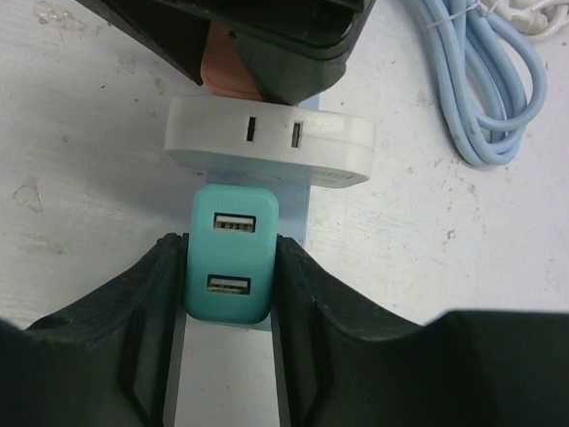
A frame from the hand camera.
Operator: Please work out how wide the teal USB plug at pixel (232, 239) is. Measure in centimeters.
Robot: 2.6 centimeters or so.
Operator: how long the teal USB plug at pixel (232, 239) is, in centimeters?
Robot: 4.1 centimeters or so.
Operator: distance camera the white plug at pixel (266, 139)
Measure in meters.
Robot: It's about 0.124 meters away.
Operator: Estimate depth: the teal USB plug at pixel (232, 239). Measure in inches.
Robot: Somewhere near 5.0 inches.
